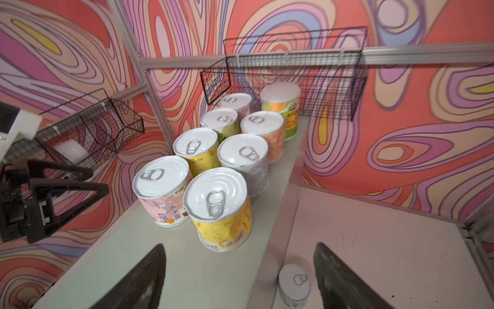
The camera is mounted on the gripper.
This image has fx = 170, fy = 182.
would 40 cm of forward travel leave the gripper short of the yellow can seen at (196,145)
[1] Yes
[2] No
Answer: [2] No
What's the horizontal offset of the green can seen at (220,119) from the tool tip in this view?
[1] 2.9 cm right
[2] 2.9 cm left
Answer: [2] 2.9 cm left
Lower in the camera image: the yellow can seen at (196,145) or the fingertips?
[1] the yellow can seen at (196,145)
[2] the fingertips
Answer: [2] the fingertips
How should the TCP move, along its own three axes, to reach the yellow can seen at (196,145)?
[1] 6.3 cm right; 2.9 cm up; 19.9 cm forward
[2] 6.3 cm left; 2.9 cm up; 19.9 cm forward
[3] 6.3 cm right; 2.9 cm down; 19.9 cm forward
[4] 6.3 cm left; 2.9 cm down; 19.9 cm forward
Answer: [4] 6.3 cm left; 2.9 cm down; 19.9 cm forward
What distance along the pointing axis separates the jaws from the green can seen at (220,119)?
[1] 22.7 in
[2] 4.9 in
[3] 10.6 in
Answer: [3] 10.6 in
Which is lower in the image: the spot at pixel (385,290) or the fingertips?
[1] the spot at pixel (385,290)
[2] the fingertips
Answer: [1] the spot at pixel (385,290)
